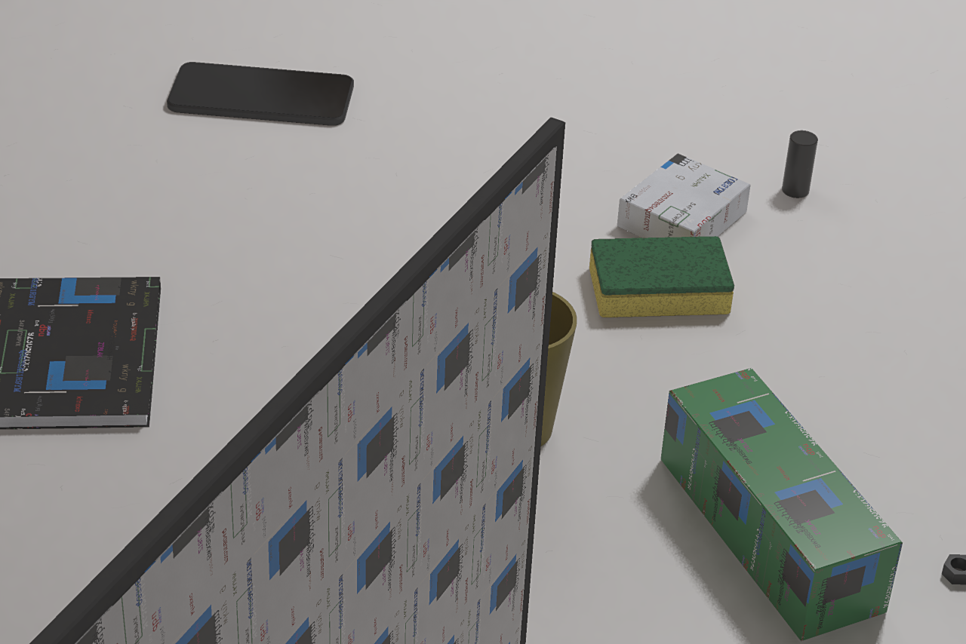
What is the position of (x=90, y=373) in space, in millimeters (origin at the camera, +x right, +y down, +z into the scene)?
(-291, 38, 1540)

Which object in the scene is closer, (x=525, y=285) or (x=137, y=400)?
(x=525, y=285)

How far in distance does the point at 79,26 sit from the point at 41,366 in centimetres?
51.9

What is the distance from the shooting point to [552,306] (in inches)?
58.75

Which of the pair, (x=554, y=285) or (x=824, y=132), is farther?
(x=824, y=132)

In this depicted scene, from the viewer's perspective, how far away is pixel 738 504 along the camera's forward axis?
4.624ft

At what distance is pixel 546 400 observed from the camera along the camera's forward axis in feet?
4.85

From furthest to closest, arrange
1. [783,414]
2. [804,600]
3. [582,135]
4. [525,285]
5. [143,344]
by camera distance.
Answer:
[582,135] → [143,344] → [783,414] → [804,600] → [525,285]

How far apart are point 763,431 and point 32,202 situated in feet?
2.18

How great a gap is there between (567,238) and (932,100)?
1.365 ft

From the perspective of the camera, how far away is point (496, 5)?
201.7 cm

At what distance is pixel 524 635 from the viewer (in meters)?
1.18

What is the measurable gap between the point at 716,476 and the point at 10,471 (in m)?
0.50

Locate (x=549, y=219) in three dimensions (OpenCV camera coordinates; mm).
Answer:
(32, -49, 988)

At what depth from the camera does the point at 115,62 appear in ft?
6.26

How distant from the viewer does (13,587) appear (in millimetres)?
1384

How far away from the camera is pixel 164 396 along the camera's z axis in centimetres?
154.2
